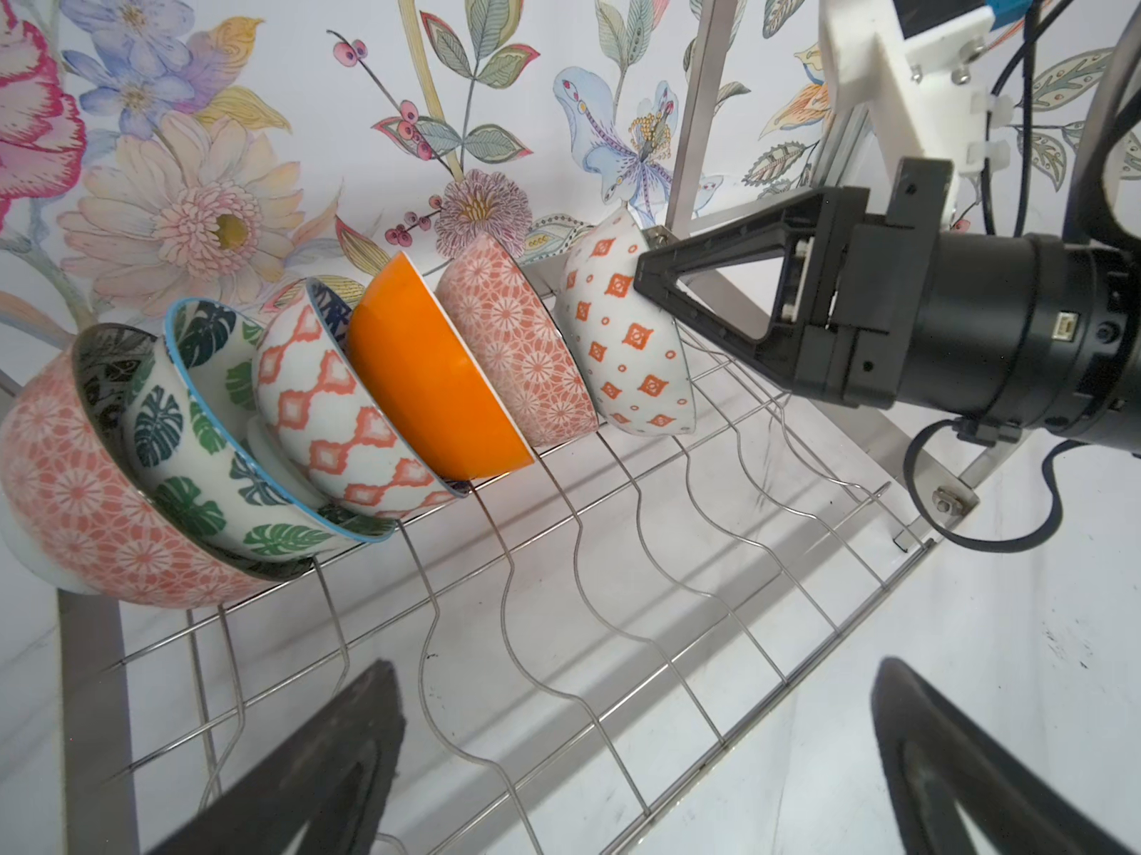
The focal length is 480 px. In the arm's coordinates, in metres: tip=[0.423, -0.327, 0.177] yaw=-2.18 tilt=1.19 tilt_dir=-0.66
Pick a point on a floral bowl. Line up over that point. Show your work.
Floral bowl: at (191, 405)
Going straight down, the gripper lands at: (595, 792)
Error right in the image ≈ -0.143 m
Error up in the image ≈ 0.084 m
Image right, in the arm's axes = (cos(yaw), sin(yaw)) = (cos(-2.18), sin(-2.18)) = (-0.572, -0.820)
Image up, in the arm's axes = (-sin(yaw), cos(yaw)) = (0.820, -0.572)
Move = error right × image right + error up × image up = -0.143 × (-0.572, -0.820) + 0.084 × (0.820, -0.572) = (0.151, 0.069) m
Target = tip + move = (0.423, -0.327) + (0.151, 0.069) = (0.574, -0.258) m
Distance to move = √(0.151² + 0.069²) = 0.166 m
Lined up before moving (within 0.02 m)? 0.166 ≥ 0.02, so no
